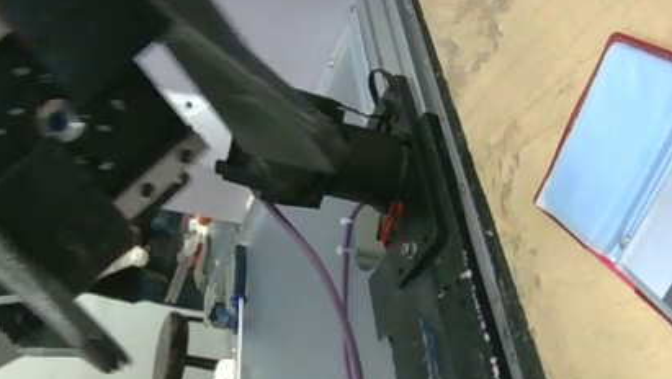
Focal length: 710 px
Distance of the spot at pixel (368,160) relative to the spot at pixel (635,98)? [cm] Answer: ~24.6 cm
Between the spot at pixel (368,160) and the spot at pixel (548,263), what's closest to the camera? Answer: the spot at pixel (548,263)
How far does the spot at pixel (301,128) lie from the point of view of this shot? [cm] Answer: ~20.5 cm
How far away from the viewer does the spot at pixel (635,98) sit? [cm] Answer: ~37.4 cm
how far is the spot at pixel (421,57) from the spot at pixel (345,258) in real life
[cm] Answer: ~19.9 cm
